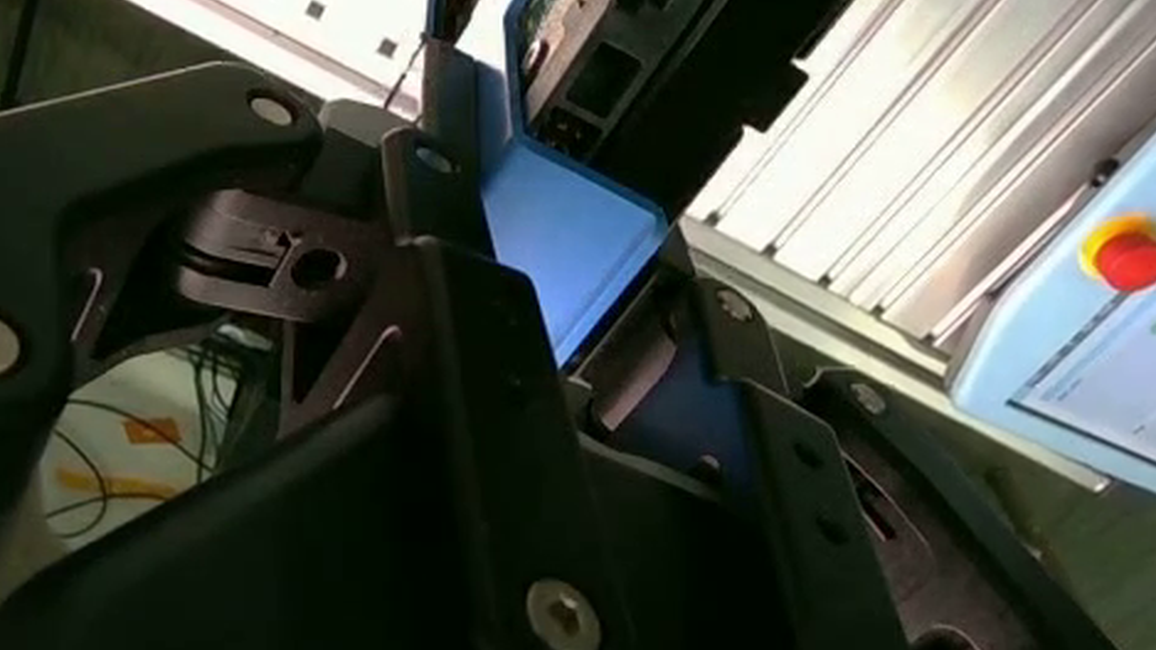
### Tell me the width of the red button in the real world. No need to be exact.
3 cm

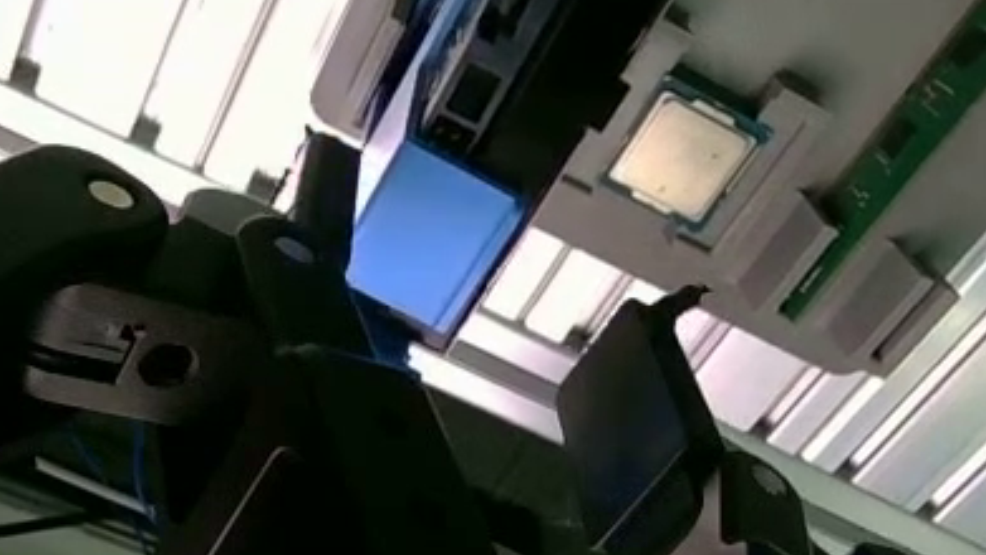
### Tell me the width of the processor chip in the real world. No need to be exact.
3 cm

